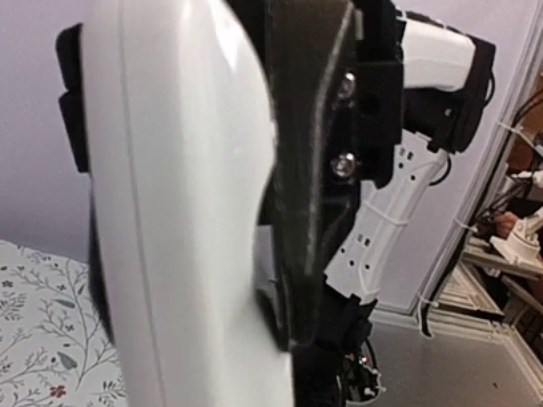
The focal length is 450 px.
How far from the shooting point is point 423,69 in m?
0.36

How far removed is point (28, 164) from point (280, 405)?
2.368 ft

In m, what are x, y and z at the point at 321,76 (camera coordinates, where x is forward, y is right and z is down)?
(0.083, 0.010, -0.024)

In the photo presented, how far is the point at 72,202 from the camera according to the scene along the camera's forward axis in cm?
69.0

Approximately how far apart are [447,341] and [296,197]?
0.81 metres

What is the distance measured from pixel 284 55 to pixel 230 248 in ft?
0.16

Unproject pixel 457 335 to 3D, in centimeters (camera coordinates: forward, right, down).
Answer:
(79.2, 35.7, 24.5)

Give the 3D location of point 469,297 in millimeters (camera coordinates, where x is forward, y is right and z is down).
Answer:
(967, 458, 209)

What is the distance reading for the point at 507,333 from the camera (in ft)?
2.84

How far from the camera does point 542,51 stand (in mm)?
631

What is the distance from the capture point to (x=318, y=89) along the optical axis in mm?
80

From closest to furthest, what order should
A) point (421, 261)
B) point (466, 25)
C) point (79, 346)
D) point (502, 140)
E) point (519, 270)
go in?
point (79, 346) < point (466, 25) < point (502, 140) < point (421, 261) < point (519, 270)

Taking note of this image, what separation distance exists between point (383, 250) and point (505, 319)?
2.087 feet

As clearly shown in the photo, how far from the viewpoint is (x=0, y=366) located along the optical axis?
1.382ft

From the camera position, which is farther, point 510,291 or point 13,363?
point 510,291

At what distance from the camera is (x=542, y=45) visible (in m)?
0.63

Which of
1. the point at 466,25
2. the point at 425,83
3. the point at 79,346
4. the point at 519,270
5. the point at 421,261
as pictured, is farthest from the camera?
the point at 519,270

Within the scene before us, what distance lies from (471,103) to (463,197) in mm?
343

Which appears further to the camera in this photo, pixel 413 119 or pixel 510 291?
pixel 510 291

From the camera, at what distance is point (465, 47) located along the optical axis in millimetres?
385

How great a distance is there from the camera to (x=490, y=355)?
29.89 inches

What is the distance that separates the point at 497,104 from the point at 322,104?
2.334 feet

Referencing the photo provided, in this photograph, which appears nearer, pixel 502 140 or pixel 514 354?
pixel 502 140
